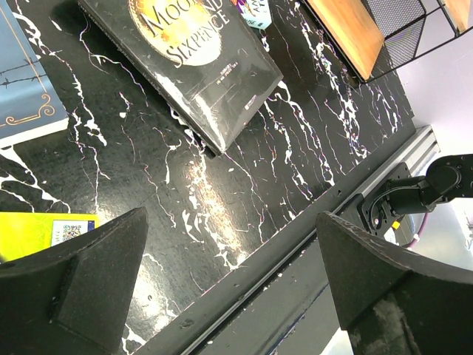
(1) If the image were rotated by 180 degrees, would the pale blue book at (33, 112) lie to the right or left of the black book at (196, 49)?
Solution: right
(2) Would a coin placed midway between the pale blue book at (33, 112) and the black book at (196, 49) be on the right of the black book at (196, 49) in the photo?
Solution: no
